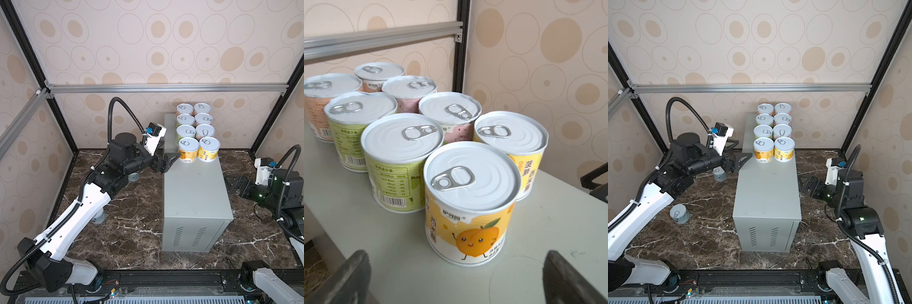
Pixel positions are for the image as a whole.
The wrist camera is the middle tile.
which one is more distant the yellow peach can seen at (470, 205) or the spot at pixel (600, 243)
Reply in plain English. The spot at pixel (600, 243) sits farther back.
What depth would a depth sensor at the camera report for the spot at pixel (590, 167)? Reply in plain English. That's 660 mm.
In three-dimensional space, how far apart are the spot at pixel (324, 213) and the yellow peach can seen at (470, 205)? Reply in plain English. It's about 146 mm.
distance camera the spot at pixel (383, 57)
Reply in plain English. Roughly 530 mm.
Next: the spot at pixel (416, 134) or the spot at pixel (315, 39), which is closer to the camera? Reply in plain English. The spot at pixel (416, 134) is closer to the camera.
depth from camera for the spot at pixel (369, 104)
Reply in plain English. Roughly 237 mm.
